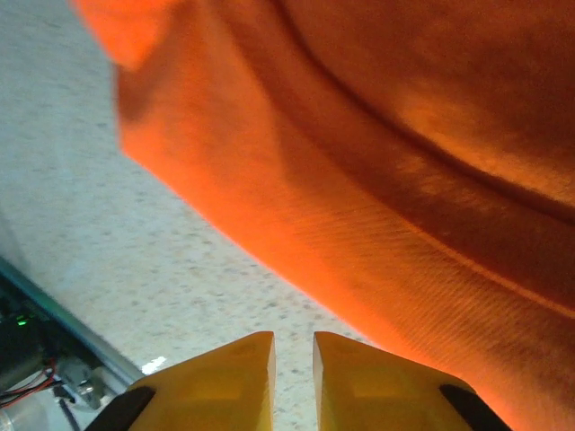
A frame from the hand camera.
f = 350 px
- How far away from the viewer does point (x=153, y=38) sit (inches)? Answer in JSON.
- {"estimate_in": 6.1}
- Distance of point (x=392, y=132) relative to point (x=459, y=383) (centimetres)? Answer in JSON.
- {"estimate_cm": 8.0}
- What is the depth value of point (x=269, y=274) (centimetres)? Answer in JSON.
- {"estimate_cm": 17.1}
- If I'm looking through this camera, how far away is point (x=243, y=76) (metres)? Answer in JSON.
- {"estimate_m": 0.138}
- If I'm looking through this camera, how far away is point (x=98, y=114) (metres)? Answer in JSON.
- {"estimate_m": 0.202}
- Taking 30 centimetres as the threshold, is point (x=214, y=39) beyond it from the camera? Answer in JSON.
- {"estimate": false}
